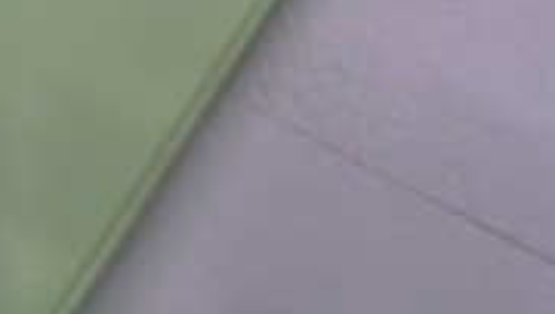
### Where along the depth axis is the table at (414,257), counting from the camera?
17.6 cm

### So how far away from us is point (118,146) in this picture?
18.3 cm

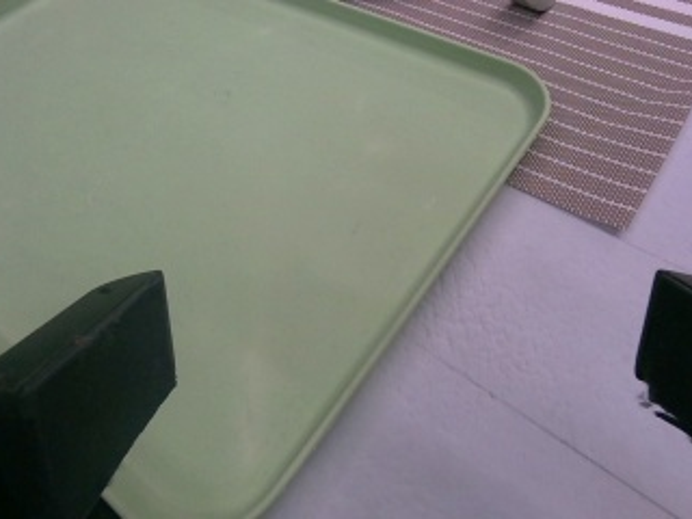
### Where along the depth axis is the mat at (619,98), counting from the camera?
24.5 cm

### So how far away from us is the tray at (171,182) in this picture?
24.6 cm

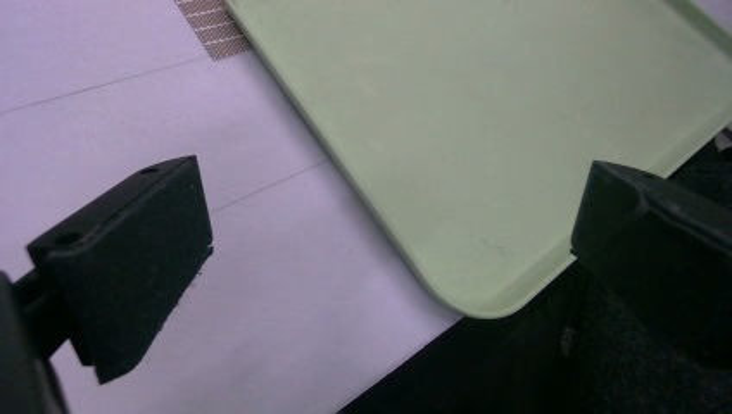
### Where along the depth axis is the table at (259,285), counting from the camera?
16.8 cm

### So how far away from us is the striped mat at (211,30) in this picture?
22.5 cm

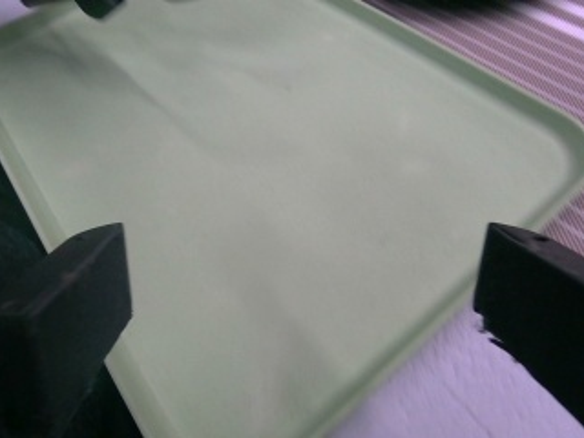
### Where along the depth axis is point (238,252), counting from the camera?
20.5 cm

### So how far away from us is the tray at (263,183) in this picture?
22.8 cm

